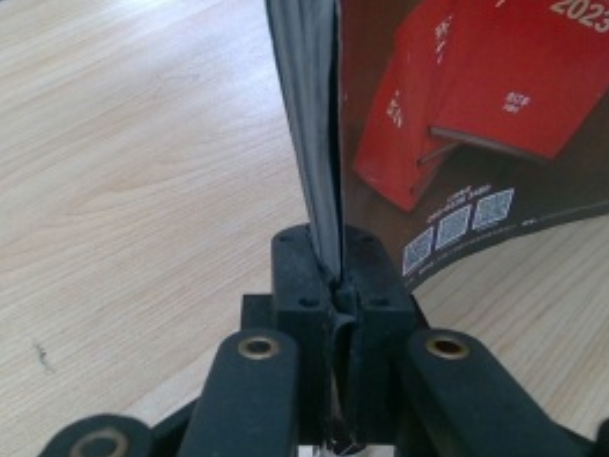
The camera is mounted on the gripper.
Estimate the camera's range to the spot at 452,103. Its depth is about 6.3 in.
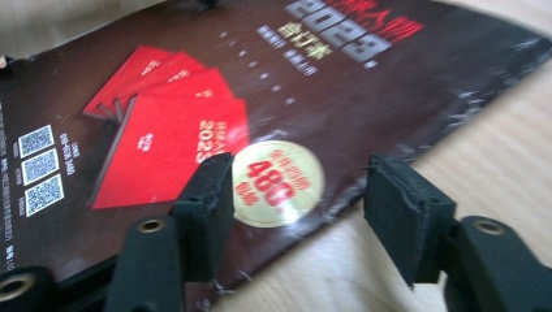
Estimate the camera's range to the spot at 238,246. Its depth is about 4.3 in.
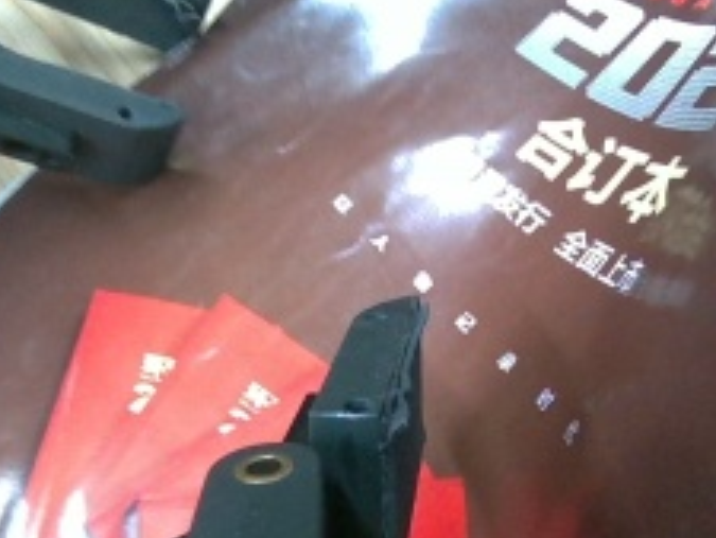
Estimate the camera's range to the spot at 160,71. Its depth is about 7.5 in.
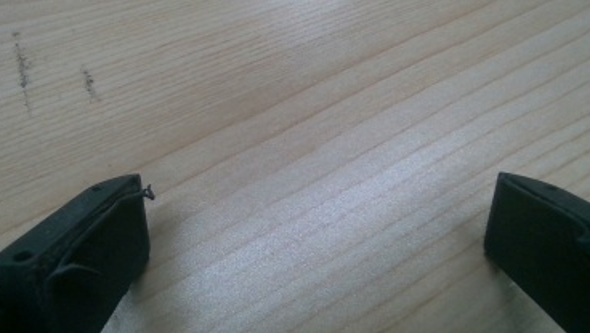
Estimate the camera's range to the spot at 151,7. Its depth is about 5.4 in.
